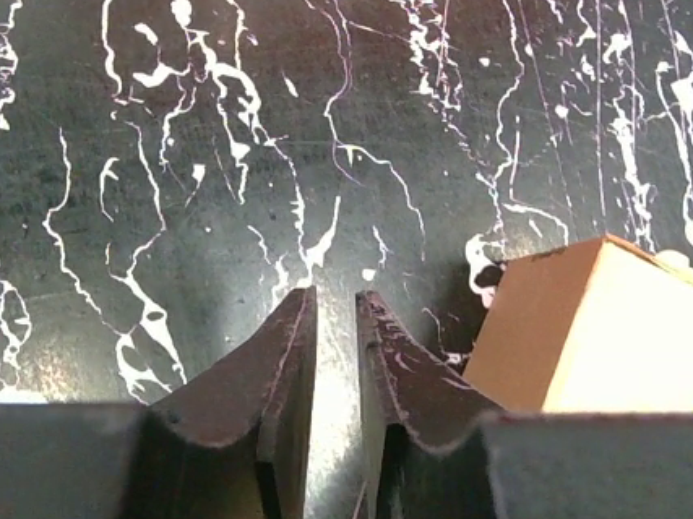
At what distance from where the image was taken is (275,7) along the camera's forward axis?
0.29m

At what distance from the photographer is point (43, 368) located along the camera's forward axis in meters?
0.26

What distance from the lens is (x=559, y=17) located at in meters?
0.33

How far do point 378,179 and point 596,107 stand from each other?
0.424ft

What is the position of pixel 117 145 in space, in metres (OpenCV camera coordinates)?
(-0.100, -0.050, 0.273)

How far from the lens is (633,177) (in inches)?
13.19

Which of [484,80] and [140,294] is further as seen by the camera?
[484,80]

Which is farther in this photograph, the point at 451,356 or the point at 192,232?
the point at 451,356

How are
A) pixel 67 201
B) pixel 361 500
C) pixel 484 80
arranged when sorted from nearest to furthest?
pixel 67 201 → pixel 361 500 → pixel 484 80

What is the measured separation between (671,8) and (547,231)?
154 millimetres

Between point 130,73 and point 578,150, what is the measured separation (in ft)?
0.74

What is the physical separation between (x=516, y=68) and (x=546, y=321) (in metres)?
0.15

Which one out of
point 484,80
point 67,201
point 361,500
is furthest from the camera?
point 484,80

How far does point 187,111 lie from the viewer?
0.28 m

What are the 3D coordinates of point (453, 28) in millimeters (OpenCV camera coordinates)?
(55, -118, 315)

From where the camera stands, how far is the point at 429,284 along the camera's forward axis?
0.30 metres

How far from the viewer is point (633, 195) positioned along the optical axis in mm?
334

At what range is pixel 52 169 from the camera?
0.27 m

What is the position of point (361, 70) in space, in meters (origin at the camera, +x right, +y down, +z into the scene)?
(0.007, -0.092, 0.302)

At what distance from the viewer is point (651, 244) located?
335 mm

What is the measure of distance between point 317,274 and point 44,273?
0.381 ft

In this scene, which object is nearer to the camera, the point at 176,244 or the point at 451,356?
the point at 176,244
